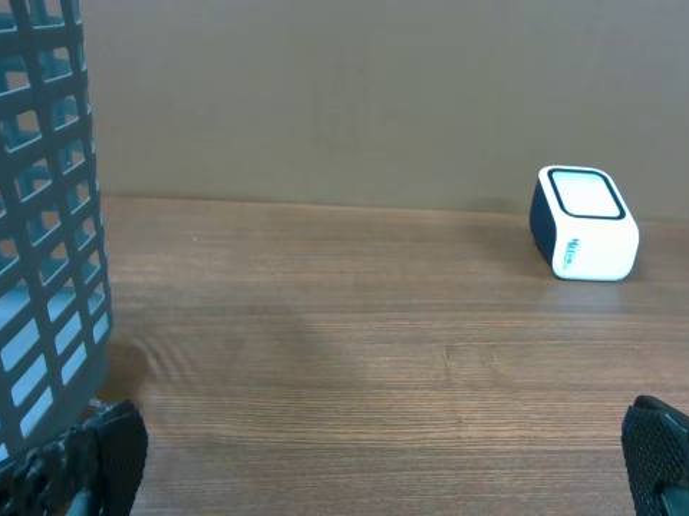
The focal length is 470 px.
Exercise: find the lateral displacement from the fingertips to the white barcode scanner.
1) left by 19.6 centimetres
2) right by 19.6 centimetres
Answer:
2)
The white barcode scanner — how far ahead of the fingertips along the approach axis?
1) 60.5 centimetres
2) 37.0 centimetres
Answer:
2)
